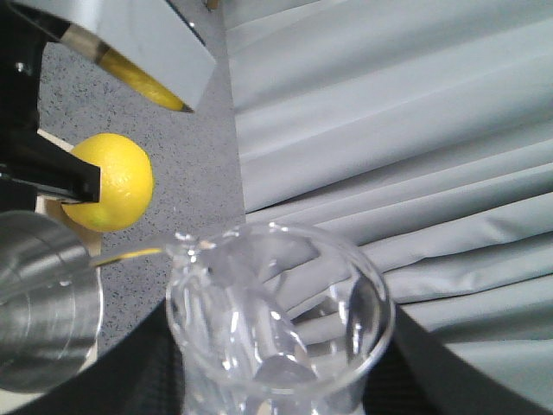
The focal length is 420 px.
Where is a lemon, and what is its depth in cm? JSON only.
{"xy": [123, 163], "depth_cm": 30.5}
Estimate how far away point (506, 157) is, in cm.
55.0
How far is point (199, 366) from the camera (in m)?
0.081
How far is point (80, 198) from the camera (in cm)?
20.0
